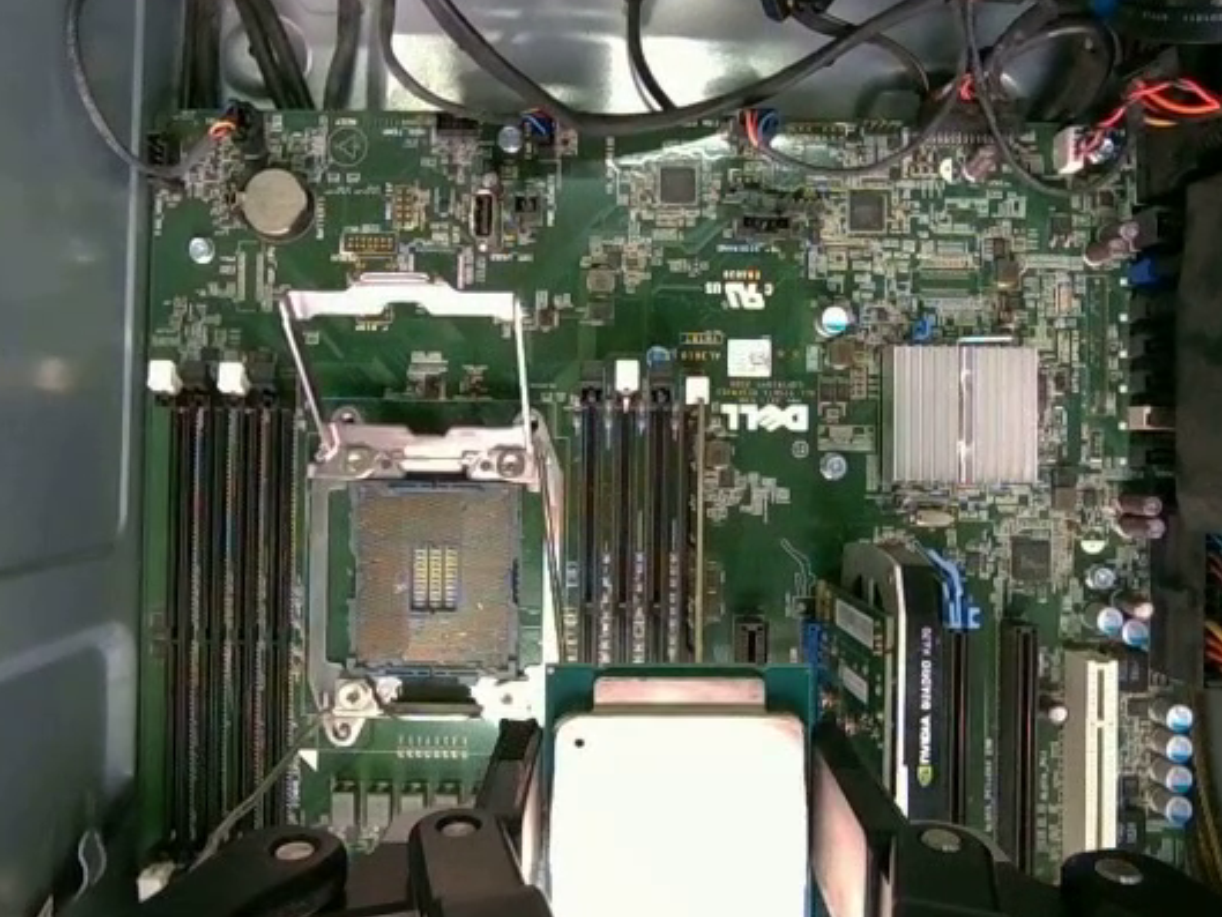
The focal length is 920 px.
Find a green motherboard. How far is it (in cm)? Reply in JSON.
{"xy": [786, 382], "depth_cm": 28.1}
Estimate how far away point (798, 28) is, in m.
0.295
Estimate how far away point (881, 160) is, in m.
0.278
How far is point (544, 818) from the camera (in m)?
0.147
